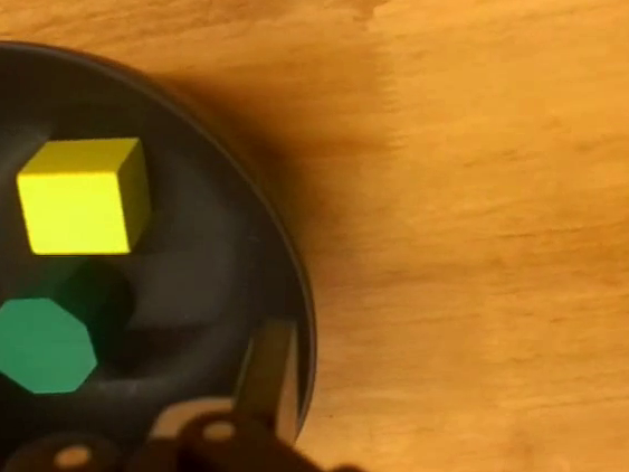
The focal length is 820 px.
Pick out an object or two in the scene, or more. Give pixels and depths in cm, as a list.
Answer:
- yellow block (78, 211): 27.4 cm
- green block (41, 348): 28.5 cm

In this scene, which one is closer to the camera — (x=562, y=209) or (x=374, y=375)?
(x=562, y=209)

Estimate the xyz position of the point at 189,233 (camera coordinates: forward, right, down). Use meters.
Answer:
(0.304, -0.046, -0.001)

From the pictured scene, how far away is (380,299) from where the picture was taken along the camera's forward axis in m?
0.308

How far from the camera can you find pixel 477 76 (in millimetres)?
276

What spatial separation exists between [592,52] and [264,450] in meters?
0.206

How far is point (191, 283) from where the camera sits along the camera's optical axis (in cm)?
31.0

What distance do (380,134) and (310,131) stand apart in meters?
0.025

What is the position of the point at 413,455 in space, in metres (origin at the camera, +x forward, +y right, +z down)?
(0.331, 0.041, 0.090)

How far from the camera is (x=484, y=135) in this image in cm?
28.2

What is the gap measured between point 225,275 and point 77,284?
52mm

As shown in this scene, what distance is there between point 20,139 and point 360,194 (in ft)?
0.405

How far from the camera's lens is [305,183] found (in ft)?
0.974

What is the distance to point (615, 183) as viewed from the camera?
28.1 cm

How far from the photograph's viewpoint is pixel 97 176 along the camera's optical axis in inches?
10.60

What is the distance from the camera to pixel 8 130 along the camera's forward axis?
0.979 ft

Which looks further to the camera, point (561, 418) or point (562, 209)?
point (561, 418)
